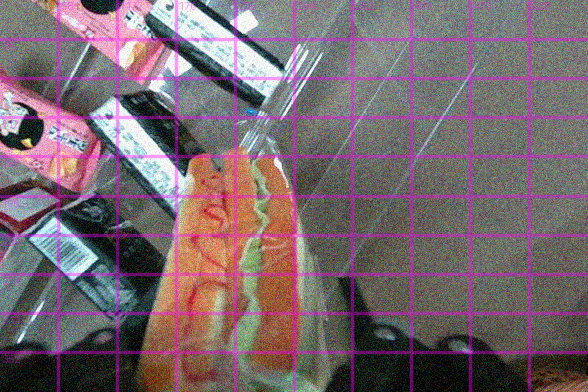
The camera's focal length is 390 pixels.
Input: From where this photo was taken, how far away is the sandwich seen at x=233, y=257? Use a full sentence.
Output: From where the picture was taken, the sandwich seen at x=233, y=257 is about 0.134 m away.
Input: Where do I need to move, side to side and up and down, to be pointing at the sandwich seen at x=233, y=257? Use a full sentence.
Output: The sideways and vertical offset from the gripper's axis to the sandwich seen at x=233, y=257 is 0.007 m left and 0.021 m up.
